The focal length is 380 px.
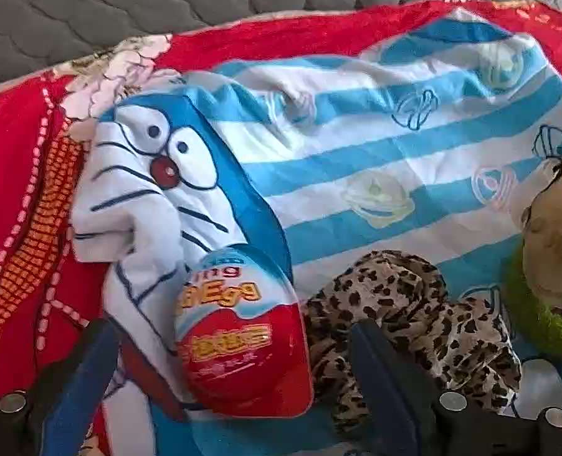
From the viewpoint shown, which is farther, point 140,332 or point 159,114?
point 159,114

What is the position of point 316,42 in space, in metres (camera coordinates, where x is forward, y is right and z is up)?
(0.288, 0.032, 0.151)

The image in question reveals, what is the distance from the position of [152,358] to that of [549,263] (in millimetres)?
160

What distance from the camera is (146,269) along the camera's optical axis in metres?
0.136

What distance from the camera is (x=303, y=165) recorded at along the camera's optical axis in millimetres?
220

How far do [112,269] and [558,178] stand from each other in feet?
0.607

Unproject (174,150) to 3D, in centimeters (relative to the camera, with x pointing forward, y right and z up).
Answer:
(18.3, -5.2, 3.9)

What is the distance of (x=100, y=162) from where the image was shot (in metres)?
0.165

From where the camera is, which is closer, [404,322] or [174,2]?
[404,322]

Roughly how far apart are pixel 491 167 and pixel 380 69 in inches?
3.63

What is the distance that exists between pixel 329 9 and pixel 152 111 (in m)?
0.312

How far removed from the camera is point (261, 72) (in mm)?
203

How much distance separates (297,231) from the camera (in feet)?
0.649

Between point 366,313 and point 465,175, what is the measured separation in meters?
0.122

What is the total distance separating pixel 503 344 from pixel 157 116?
0.195 metres

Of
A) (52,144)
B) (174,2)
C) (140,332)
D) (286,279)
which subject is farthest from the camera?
(174,2)

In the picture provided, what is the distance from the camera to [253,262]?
14.5 cm

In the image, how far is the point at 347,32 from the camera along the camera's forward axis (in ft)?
0.977

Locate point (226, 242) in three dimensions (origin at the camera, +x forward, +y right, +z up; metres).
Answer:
(0.190, -0.027, -0.007)

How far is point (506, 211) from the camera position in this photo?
198 mm

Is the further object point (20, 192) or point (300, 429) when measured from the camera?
point (20, 192)

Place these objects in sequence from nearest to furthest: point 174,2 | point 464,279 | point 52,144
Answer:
point 464,279 → point 52,144 → point 174,2

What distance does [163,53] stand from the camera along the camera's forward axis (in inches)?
11.40
